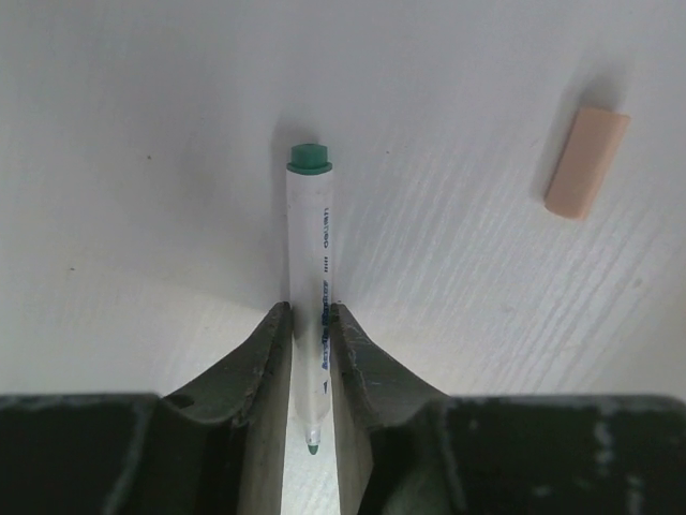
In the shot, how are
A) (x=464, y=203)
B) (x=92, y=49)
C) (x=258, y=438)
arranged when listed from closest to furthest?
1. (x=258, y=438)
2. (x=92, y=49)
3. (x=464, y=203)

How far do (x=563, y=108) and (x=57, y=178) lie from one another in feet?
0.48

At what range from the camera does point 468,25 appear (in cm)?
12.2

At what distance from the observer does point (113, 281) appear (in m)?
0.14

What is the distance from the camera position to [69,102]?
12.2cm

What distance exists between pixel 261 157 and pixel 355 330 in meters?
0.06

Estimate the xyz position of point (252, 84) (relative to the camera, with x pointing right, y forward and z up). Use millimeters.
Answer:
(-25, 124, 47)

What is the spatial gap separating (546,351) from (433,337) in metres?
0.04

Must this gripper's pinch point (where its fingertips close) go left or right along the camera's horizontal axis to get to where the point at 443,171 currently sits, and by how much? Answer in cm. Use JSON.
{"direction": "right", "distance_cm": 4.0}

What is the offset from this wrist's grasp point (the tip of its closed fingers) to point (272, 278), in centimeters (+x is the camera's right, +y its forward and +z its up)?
(-1.2, -0.2, 1.2)

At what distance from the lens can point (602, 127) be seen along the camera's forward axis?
12.7 centimetres

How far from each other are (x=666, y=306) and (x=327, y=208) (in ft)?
0.39

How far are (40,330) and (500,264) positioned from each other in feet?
0.51

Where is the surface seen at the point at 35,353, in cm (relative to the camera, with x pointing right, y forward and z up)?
(-10.7, 15.2, -3.3)

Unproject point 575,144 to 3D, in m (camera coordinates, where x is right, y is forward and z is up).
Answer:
(0.065, 0.133, 0.032)

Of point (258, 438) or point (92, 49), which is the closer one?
point (258, 438)

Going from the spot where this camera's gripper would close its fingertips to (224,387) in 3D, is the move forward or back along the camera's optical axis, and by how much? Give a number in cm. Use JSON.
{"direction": "back", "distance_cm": 6.9}

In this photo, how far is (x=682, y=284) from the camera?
0.16m

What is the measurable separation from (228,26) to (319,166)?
0.142 feet

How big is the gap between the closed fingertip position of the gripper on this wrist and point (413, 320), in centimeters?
3.5

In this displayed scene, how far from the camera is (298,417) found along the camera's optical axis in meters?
0.17

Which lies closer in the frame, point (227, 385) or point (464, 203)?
point (227, 385)

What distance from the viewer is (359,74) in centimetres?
12.5

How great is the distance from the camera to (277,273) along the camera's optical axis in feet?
0.48

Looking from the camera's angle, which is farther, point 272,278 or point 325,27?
point 272,278

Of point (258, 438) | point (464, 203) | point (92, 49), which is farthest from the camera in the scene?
point (464, 203)

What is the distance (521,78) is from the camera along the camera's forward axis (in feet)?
0.42
